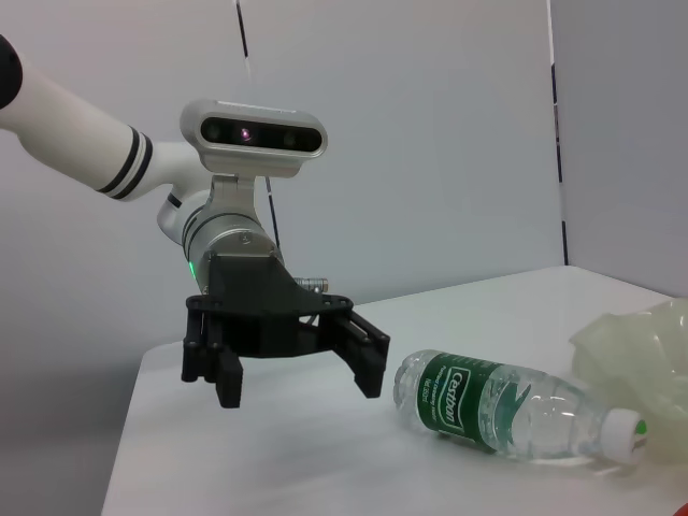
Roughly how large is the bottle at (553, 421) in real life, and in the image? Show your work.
Real span ≈ 18.4 cm
Opposite edges: (395, 381), (644, 444)
Span in pixels = √((644 - 395)² + (444 - 381)²) = 257 px
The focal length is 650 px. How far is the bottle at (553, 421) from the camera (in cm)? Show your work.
Depth = focal length · real span / span in pixels = 650 · 18.4 / 257 = 46.5 cm
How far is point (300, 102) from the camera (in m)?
0.866
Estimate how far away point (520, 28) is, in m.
0.891
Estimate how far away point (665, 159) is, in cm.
72.6
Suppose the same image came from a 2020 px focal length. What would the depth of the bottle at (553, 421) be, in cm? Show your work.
Depth = focal length · real span / span in pixels = 2020 · 18.4 / 257 = 144.6 cm
